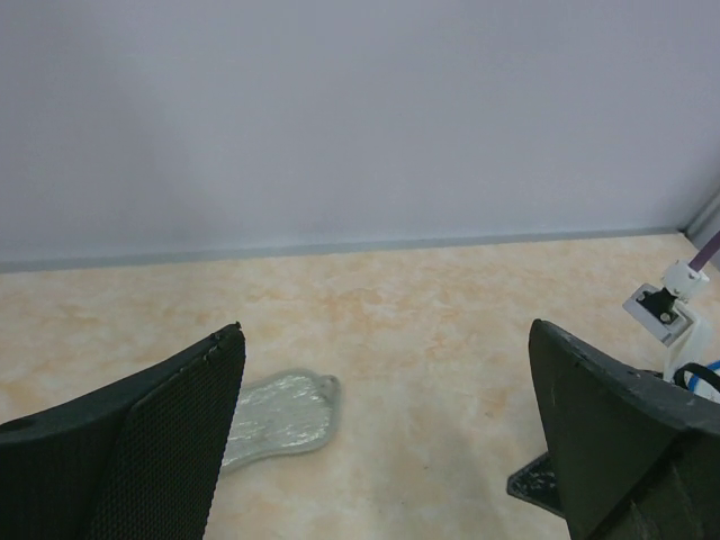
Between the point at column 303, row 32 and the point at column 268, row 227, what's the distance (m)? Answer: 0.253 m.
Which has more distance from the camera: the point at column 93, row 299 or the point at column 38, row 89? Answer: The point at column 93, row 299.
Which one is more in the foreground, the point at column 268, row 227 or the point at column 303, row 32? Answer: The point at column 303, row 32.
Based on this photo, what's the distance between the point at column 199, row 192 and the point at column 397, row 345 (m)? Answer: 0.293 m.
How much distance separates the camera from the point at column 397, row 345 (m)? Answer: 0.573 m.
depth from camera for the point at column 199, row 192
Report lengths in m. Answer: 0.578 m.
